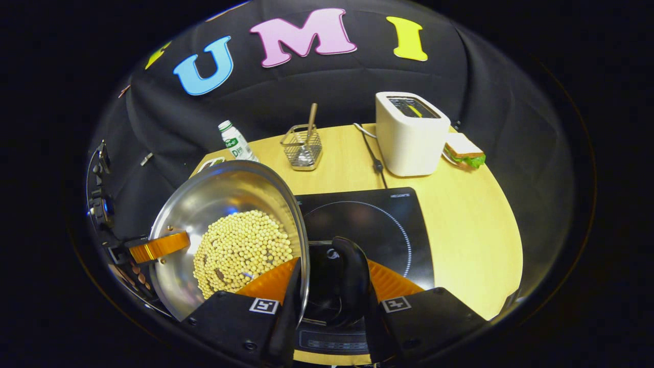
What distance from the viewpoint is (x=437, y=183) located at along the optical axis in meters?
0.336

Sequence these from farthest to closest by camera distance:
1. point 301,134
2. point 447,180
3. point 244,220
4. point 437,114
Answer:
1. point 301,134
2. point 447,180
3. point 437,114
4. point 244,220

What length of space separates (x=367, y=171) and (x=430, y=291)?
1.223 feet

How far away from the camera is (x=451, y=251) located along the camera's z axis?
0.225 m

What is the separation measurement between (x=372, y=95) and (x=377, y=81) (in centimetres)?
8.6

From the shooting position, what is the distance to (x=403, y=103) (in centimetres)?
33.7

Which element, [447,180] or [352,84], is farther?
[352,84]

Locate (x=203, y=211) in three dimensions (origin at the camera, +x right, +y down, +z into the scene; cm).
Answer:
(-19.5, 4.2, 20.0)

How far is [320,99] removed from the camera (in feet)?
2.012

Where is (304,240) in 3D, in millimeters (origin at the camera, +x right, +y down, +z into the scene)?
(-16, 41, 108)

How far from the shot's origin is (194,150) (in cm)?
67.2

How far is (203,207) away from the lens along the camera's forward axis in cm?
19.9

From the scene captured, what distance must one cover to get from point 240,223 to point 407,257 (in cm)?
25.2

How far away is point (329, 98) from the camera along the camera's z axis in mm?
609

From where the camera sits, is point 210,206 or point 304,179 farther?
point 304,179

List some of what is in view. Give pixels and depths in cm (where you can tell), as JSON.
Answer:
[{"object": "cooktop", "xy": [388, 229], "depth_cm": 24.5}, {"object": "cord", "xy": [372, 153]}]

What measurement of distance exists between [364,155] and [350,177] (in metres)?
0.102

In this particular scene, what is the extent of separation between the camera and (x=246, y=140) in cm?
73.2
